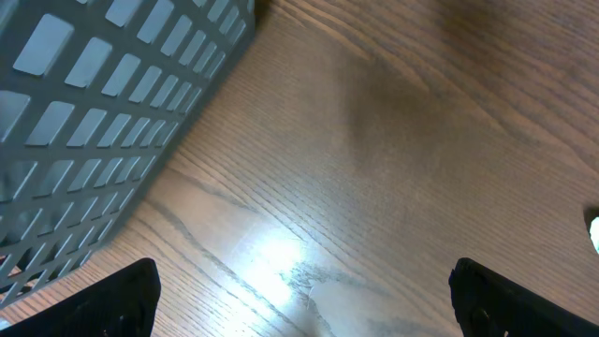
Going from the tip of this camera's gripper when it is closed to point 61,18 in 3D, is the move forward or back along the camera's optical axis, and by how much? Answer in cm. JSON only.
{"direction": "forward", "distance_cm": 2.3}

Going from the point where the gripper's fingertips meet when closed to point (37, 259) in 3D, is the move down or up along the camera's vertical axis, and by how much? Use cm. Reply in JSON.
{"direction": "down", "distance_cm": 2.9}

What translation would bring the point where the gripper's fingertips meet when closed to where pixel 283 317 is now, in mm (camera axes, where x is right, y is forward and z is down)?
(-18, 205, 113)

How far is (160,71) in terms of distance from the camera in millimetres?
195

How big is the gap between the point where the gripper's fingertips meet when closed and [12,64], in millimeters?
136

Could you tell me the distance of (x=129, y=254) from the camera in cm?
32.5

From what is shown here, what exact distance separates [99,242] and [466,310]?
1.048ft

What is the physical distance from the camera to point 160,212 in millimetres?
320

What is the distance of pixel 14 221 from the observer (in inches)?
6.52

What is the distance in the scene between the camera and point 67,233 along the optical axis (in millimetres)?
222

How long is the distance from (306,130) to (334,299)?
0.542 ft

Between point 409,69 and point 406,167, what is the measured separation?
9.1 cm

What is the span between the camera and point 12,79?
0.382ft

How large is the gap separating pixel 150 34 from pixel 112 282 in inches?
5.55

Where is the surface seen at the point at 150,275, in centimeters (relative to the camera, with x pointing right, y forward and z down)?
(-4.7, 9.4, 3.3)

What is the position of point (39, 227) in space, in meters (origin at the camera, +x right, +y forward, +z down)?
(-0.164, 0.188, 0.037)

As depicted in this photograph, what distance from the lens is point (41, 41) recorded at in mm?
117

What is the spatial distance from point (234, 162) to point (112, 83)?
15.2 cm

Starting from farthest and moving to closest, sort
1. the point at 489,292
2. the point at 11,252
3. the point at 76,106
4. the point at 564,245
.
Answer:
the point at 564,245 > the point at 11,252 > the point at 76,106 > the point at 489,292

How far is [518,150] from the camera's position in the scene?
0.269 m

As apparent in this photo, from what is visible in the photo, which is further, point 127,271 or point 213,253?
point 213,253

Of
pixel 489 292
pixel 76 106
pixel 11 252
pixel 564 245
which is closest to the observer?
pixel 489 292

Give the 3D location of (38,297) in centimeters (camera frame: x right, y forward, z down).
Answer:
(-29.9, 34.1, 14.5)

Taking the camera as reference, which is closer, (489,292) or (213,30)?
(489,292)

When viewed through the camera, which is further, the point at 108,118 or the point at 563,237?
the point at 563,237

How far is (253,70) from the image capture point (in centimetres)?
30.5

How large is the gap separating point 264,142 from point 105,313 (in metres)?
0.237
